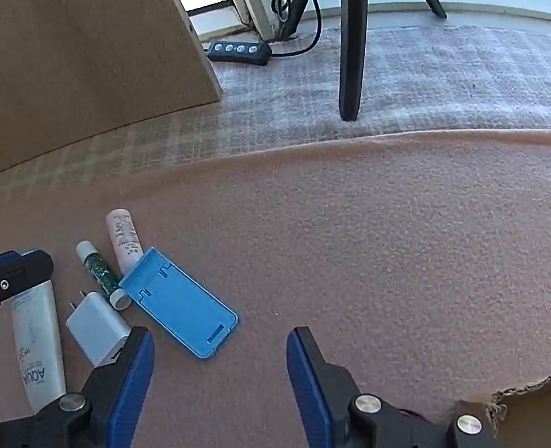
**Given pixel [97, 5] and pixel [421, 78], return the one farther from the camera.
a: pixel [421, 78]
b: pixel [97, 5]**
a: pixel [421, 78]

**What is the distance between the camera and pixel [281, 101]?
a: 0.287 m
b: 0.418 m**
a: 0.287 m

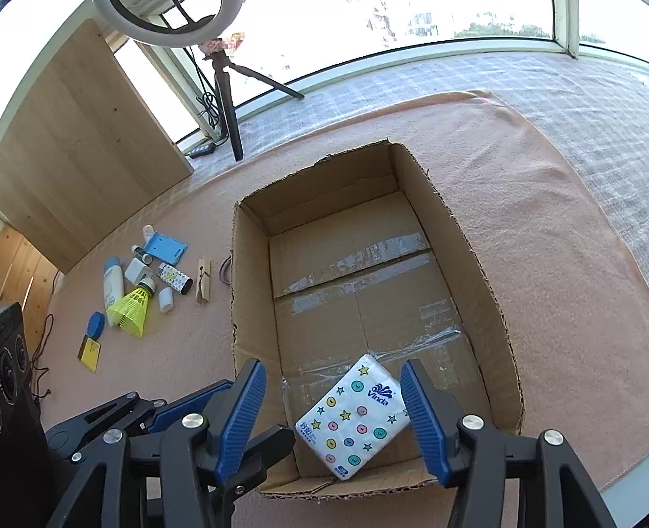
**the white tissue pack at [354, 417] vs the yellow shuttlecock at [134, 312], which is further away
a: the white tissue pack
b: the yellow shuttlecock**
b: the yellow shuttlecock

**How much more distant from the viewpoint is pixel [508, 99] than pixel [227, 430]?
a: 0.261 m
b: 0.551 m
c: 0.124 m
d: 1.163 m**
a: 0.261 m

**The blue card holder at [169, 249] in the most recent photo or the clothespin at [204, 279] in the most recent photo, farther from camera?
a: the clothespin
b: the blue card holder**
b: the blue card holder

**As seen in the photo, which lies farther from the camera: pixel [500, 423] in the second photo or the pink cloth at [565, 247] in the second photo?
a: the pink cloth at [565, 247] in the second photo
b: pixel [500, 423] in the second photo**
a: the pink cloth at [565, 247] in the second photo

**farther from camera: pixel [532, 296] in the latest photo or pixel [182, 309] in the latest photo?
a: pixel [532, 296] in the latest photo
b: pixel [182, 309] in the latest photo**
b: pixel [182, 309] in the latest photo

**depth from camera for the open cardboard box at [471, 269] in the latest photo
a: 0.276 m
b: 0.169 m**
b: 0.169 m

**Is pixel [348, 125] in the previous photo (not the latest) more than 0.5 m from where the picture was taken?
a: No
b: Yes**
a: No

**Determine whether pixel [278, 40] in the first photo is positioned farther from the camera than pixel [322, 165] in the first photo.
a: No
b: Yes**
b: Yes

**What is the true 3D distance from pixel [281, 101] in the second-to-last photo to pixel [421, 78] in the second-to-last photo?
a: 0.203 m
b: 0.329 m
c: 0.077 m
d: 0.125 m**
d: 0.125 m

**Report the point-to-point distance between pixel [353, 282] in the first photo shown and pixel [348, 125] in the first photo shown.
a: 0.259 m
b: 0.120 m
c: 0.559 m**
b: 0.120 m

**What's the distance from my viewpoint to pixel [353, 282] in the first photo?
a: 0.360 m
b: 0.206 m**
b: 0.206 m

